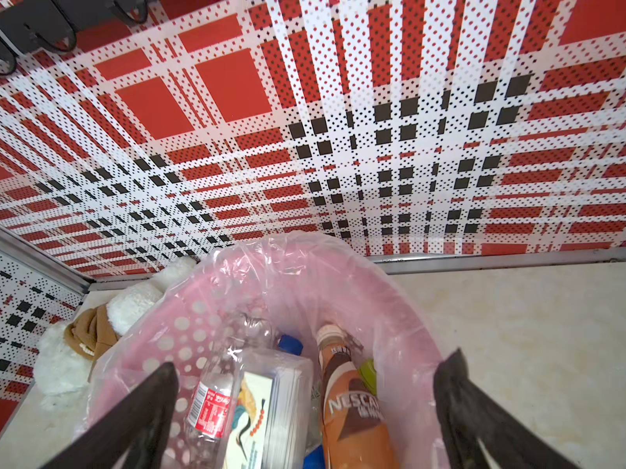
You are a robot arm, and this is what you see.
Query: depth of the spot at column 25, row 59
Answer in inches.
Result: 11.1 in
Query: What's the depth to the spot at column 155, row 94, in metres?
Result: 0.311 m
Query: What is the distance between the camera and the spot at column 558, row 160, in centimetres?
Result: 35.2 cm
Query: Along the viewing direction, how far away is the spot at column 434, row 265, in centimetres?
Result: 48.9 cm
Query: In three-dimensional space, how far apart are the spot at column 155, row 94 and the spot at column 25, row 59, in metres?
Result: 0.141 m
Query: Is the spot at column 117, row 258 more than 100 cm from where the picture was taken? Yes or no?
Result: no
